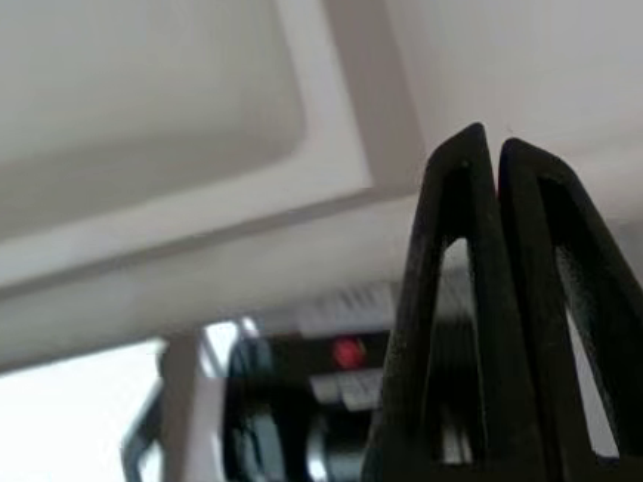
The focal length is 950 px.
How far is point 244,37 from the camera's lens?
0.383 meters

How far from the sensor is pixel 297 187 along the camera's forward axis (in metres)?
0.314

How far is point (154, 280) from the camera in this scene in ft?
1.322

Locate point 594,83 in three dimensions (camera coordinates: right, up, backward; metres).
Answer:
(0.096, 0.055, -0.324)

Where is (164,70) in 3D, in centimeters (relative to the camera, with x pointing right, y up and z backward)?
(-6.6, 7.3, -41.3)

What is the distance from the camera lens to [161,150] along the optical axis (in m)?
0.415

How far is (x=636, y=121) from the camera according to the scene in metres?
0.320

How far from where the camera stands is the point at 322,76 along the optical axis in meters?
0.303

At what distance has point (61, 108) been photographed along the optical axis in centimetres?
44.9

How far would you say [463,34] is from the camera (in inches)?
13.36

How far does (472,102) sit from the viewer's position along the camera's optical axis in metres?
0.341

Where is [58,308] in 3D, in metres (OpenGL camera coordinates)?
(-0.113, -0.029, -0.429)
